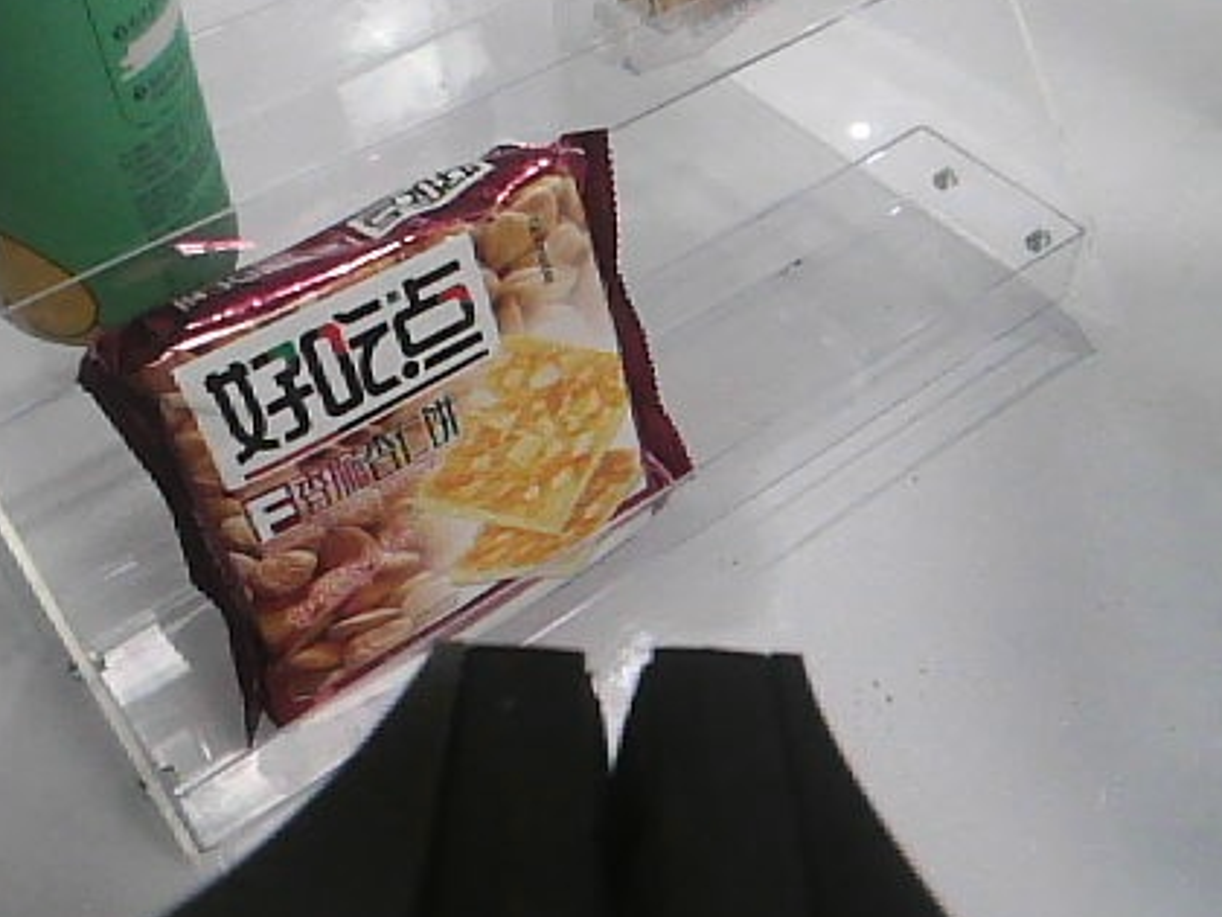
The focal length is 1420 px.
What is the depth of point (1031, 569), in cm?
43.7
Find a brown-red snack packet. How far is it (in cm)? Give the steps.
Position in the image: (400, 420)
Endpoints: (182, 534), (632, 314)
Apparent span = sqrt((632 - 182)^2 + (534 - 314)^2) = 501 px
Physical span ≈ 13.6 cm
Depth = focal length * physical span / apparent span = 1420 * 13.6 / 501 = 38.5 cm
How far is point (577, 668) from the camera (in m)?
0.11
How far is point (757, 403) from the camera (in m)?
0.48
